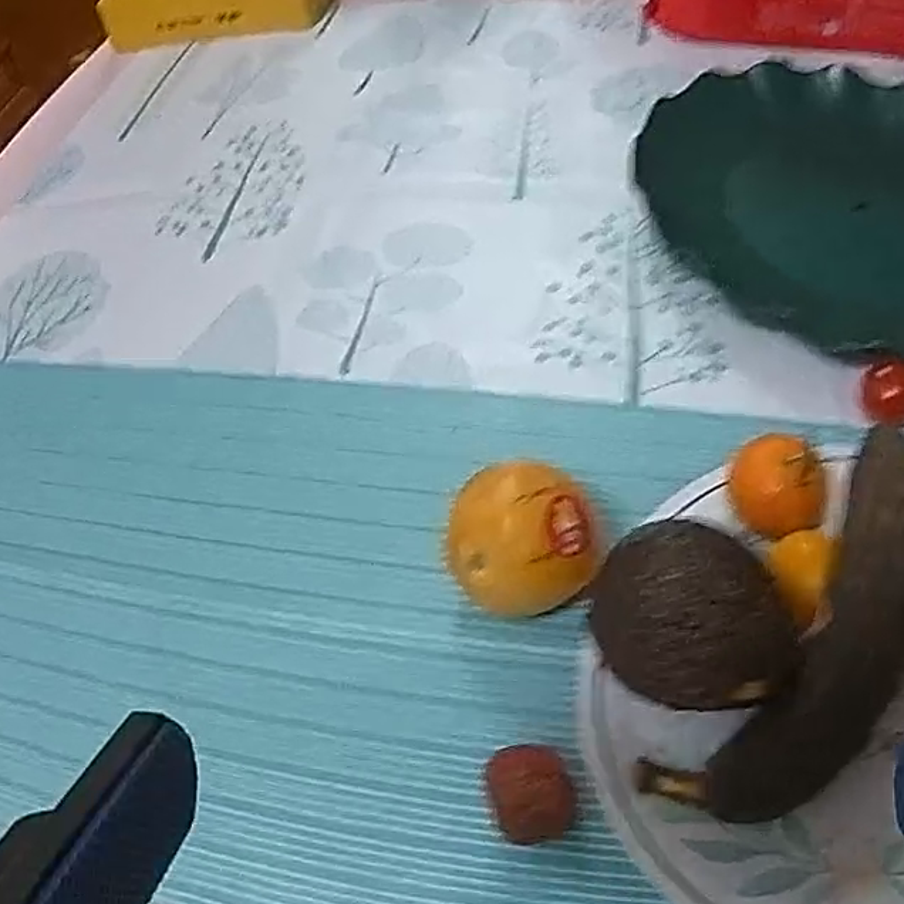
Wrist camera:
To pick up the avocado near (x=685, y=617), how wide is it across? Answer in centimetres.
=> I'd say 5.6 centimetres.
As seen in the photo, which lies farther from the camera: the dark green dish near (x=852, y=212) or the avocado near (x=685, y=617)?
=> Looks like the dark green dish.
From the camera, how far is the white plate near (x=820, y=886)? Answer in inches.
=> Roughly 10.0 inches.
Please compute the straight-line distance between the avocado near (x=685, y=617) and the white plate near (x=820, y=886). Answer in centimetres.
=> The distance is about 10.5 centimetres.
